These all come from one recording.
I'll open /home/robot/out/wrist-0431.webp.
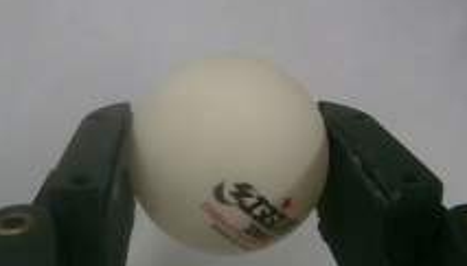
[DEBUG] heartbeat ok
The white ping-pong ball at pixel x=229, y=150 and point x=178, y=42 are 5.3 inches apart.
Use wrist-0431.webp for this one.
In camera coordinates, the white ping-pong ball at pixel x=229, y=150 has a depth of 2.7 inches.
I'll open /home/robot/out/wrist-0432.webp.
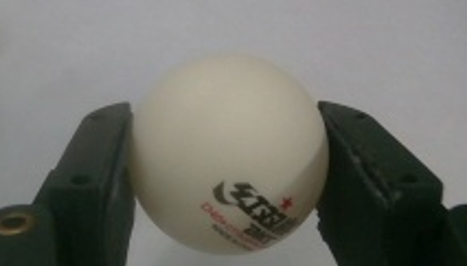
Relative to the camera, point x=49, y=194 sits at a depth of 2.7 inches.
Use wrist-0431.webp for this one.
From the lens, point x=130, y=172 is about 3.4 inches away.
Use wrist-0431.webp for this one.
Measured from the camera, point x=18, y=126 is 6.3 inches away.
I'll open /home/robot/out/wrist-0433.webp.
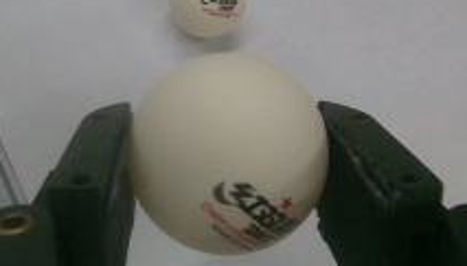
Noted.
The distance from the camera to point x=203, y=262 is 7.7 inches.
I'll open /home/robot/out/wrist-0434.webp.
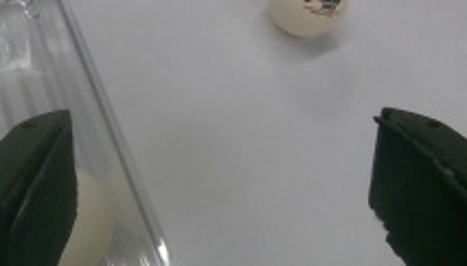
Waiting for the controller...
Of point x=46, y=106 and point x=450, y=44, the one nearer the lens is point x=46, y=106.
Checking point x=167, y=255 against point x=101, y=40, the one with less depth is point x=167, y=255.
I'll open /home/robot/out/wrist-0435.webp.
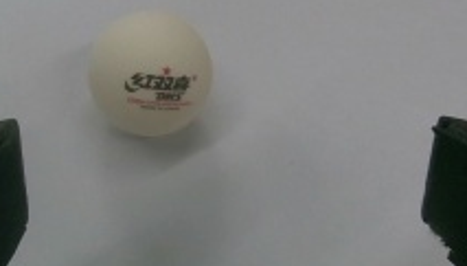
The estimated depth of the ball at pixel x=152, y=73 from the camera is 5.3 inches.
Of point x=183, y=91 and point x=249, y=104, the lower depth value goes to point x=183, y=91.
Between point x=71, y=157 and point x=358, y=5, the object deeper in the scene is point x=358, y=5.
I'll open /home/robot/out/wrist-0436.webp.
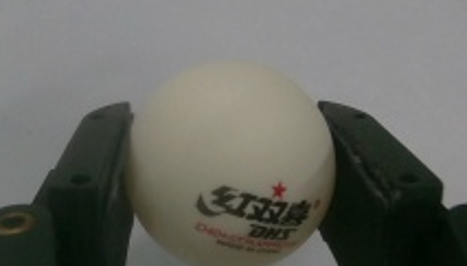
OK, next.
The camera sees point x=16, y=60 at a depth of 6.1 inches.
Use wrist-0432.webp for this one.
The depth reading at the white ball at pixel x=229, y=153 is 2.7 inches.
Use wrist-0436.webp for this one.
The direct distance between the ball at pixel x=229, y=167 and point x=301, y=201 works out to 0.5 inches.
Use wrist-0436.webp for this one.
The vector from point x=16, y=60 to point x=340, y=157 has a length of 4.9 inches.
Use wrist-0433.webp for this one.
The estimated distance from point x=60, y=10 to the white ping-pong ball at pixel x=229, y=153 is 8.1 inches.
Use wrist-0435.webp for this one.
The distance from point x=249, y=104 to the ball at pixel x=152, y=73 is 2.1 inches.
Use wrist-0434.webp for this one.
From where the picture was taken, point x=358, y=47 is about 10.2 inches away.
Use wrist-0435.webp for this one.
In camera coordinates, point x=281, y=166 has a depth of 6.5 inches.
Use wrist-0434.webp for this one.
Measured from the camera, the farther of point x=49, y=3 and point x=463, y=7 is point x=463, y=7.
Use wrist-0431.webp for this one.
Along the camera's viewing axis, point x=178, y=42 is 7.7 inches out.
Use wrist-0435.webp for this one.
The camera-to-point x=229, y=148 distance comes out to 6.5 inches.
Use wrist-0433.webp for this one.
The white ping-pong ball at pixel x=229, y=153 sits 2.7 inches from the camera.
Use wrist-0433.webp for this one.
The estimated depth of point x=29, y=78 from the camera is 8.5 inches.
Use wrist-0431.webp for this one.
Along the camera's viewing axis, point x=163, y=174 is 2.8 inches out.
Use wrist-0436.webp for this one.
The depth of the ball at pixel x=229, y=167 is 2.7 inches.
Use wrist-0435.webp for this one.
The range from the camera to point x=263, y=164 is 6.5 inches.
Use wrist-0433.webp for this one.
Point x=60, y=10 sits 9.4 inches from the camera.
